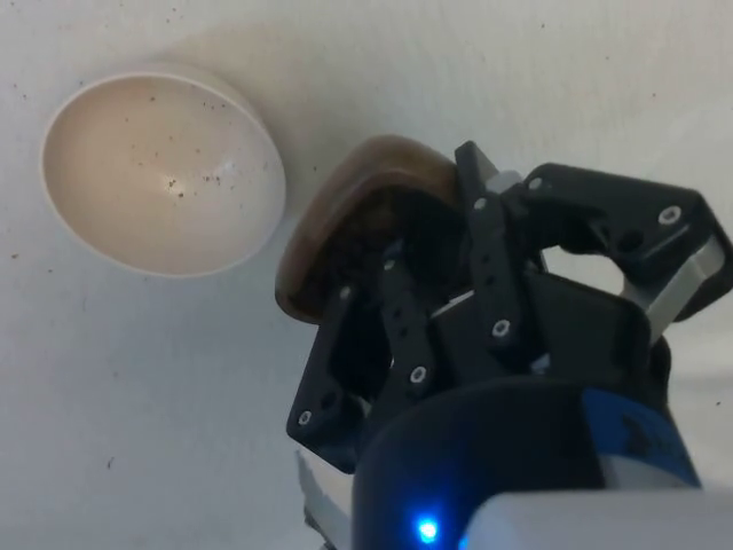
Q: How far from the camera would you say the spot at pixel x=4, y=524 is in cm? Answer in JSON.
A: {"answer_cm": 62.4}
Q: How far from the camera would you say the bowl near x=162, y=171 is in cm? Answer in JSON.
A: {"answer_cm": 40.2}
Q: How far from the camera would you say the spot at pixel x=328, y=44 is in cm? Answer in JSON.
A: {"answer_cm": 36.6}
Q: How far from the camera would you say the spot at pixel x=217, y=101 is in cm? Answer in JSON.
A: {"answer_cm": 37.7}
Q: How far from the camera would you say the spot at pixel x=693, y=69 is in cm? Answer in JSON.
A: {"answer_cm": 39.0}
